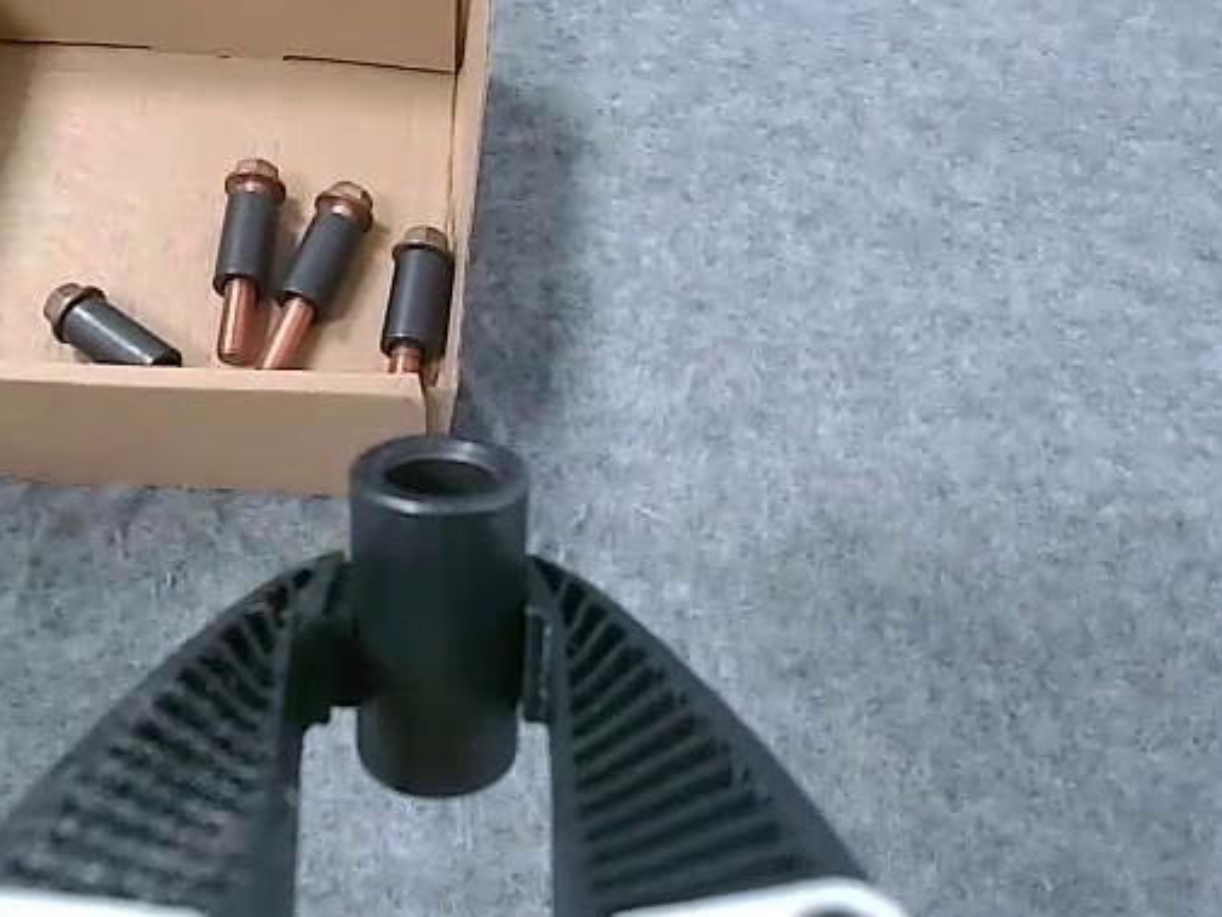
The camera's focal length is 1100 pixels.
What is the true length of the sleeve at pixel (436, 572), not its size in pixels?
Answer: about 0.044 meters
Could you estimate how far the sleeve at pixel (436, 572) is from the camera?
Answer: about 0.122 meters
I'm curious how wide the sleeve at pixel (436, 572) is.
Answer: about 0.020 meters
